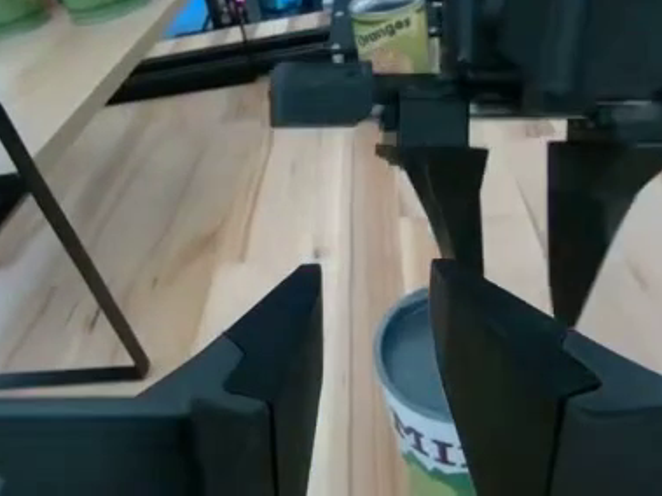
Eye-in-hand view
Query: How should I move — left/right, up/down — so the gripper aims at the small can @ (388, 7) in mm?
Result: 45 millimetres to the right; 35 millimetres up.
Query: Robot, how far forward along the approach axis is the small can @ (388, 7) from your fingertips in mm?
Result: 406 millimetres.
